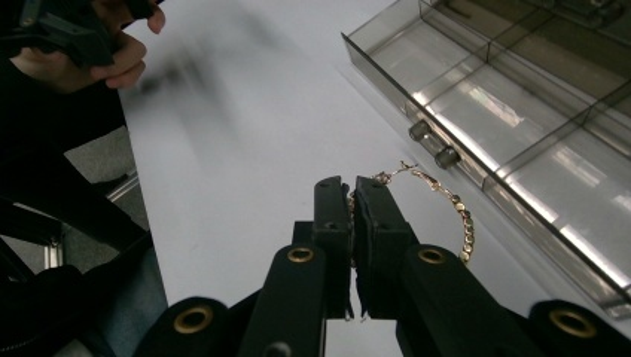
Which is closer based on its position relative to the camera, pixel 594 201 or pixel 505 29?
pixel 594 201

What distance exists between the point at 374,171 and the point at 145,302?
0.943 ft

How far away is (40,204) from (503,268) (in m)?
0.540

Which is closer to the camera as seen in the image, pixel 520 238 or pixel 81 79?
pixel 520 238

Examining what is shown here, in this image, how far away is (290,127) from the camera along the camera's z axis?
0.859ft

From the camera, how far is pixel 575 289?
0.493 ft

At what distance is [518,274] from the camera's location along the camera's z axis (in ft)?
0.527

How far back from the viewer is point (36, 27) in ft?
0.669

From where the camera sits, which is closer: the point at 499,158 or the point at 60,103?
the point at 499,158

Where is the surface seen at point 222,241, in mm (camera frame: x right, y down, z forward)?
(-67, 46, 234)

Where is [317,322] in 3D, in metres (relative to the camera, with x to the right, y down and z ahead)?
(0.000, 0.022, 0.050)

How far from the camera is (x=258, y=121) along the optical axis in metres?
0.278

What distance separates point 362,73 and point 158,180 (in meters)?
0.199

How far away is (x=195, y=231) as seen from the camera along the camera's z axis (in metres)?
0.247

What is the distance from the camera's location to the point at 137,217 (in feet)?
4.023

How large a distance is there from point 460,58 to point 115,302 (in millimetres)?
409

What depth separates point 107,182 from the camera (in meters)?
1.364

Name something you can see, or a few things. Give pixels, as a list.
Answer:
- gold bracelet (468,231)
